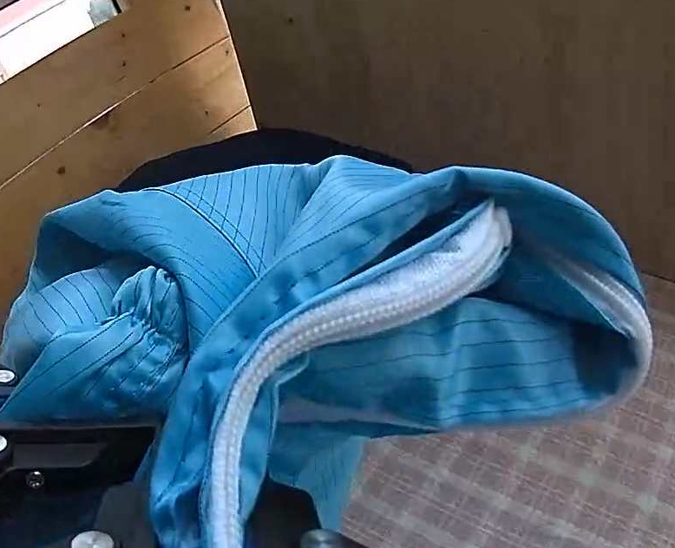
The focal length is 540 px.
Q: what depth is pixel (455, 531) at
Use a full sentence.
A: Pixel (455, 531) appears at a camera distance of 12.5 inches.
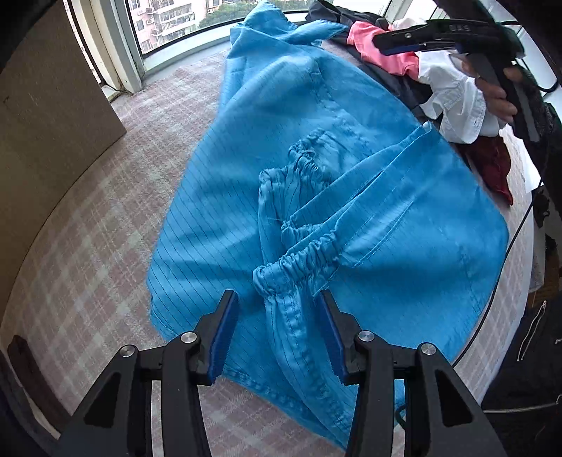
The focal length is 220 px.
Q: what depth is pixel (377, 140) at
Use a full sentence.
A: Pixel (377, 140) appears at a camera distance of 7.4 inches.
